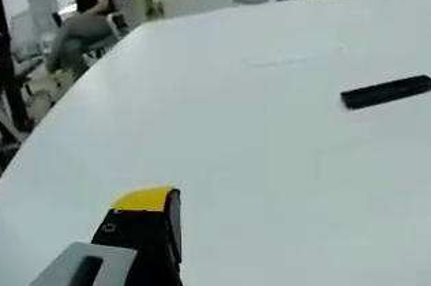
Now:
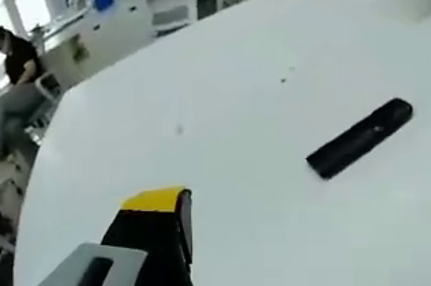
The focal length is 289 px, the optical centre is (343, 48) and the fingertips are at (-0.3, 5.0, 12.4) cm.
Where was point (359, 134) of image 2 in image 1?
[386, 88]
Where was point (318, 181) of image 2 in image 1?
[344, 111]
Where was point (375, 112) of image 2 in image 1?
[405, 79]
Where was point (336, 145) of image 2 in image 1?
[366, 90]
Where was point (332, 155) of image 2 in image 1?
[361, 96]
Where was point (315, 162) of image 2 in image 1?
[346, 97]
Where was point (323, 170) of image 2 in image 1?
[351, 103]
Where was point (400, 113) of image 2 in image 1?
[423, 85]
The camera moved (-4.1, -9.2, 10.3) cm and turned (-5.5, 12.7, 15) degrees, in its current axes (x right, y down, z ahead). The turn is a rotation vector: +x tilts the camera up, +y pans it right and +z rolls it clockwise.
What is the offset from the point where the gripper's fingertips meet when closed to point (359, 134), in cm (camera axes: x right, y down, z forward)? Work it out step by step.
Same point in image 1: (386, 88)
Lens distortion: small
Corrected for the turn = (386, 88) rotated by (5.5, -12.7, -15) degrees = (327, 56)
Shift in y = 56 - 134 = -78 px
Pixels from centre = 56 - 48 = 8 px
Depth = (focal length * move down - pixels from centre * move ahead) / shift = (289 * (-9.2) - 8 * 10.3) / (-78) = (-2658.8 - 82.4) / (-78) = -2741.2 / (-78) = 35.1 cm
Right of the camera ≈ 2.1 cm
Down from the camera ≈ 10.8 cm
From the fingertips = (right, down, depth) - fingertips = (2.1, 10.8, 35.1) - (-0.3, 5.0, 12.4) = (2.4, 5.8, 22.7) cm
Would closing now pinch that exact spot? no
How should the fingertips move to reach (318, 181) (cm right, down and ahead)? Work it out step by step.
Same point in image 1: (344, 111)
Lens distortion: too large to triangulate
Depth ≈ 30.2 cm
Right of the camera ≈ -2.8 cm
Down from the camera ≈ 15.1 cm
From the fingertips = (right, down, depth) - fingertips = (-2.8, 15.1, 30.2) - (-0.3, 5.0, 12.4) = (-2.5, 10.1, 17.8) cm
Would closing now pinch that exact spot? no
